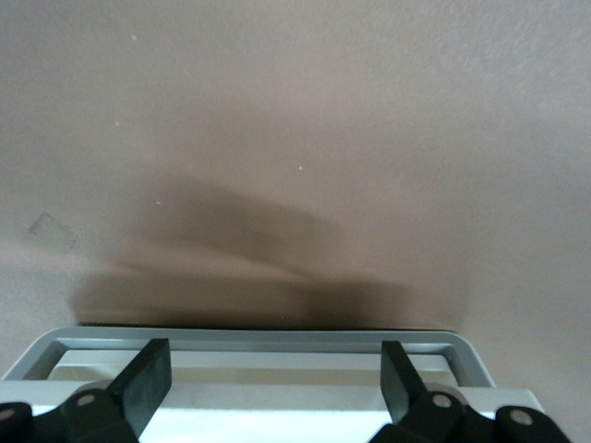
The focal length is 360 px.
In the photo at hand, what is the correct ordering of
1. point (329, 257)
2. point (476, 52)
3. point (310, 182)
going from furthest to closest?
point (329, 257), point (310, 182), point (476, 52)

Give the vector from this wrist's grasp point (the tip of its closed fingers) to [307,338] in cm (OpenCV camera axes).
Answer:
(1.7, 1.2, 7.1)

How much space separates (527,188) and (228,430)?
0.635 feet

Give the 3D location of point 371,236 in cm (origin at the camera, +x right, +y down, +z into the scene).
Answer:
(4.2, 0.6, 20.6)

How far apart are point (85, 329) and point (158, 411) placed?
0.12 meters

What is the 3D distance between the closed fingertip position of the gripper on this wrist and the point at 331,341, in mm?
78

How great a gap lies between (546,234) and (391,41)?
14.1cm

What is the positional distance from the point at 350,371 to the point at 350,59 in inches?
6.90

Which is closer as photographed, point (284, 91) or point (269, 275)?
point (284, 91)

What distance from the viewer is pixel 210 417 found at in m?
0.16

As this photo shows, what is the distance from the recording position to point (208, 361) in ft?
0.73

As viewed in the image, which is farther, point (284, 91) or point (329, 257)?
point (329, 257)

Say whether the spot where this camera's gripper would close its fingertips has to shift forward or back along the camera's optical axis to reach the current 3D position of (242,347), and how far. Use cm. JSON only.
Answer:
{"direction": "forward", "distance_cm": 6.7}

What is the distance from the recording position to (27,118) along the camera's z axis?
0.581ft

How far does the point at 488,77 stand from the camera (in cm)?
16.2

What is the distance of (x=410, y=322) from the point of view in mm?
239

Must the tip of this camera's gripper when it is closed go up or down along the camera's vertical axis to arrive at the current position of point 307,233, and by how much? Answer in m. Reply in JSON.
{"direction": "up", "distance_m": 0.058}

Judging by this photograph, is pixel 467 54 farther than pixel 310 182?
No

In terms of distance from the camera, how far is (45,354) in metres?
0.22

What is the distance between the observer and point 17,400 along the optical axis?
0.517ft

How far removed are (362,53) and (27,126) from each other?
0.555 ft

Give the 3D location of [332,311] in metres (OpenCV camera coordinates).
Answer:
(0.023, 0.057, 0.237)

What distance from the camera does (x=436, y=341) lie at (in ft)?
0.77

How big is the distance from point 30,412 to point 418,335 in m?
0.21

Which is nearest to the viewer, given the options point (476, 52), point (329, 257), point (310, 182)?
point (476, 52)

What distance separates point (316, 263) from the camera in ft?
0.71

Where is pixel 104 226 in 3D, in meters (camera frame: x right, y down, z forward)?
(-0.113, 0.001, 0.208)
